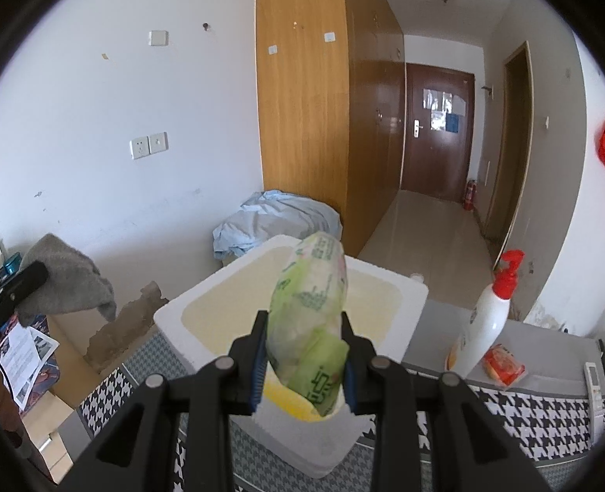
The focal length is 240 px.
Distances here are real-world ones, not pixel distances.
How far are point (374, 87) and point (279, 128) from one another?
0.77 meters

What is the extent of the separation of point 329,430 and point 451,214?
3.25 m

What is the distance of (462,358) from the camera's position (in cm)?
22.3

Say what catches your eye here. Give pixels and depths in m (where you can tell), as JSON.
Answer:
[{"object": "orange packet", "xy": [504, 365]}, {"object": "white foam box", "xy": [208, 299], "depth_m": 0.192}]

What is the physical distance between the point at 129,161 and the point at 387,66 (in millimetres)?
2108

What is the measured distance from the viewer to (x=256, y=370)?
0.254 ft

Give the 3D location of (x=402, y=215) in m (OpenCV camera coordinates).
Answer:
(1.148, -0.356, 2.579)

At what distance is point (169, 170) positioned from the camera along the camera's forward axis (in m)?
0.94

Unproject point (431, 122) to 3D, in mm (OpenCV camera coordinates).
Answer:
(1841, -1784, 2723)

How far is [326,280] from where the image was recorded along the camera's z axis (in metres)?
0.10

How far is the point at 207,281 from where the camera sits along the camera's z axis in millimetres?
209

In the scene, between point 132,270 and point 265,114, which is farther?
point 265,114

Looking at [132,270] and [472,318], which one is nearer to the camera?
[472,318]

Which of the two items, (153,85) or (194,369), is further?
(153,85)

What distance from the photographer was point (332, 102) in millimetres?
1086

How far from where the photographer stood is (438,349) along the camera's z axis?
0.30 metres

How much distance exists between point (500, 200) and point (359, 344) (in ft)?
9.07

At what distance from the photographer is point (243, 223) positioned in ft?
4.08
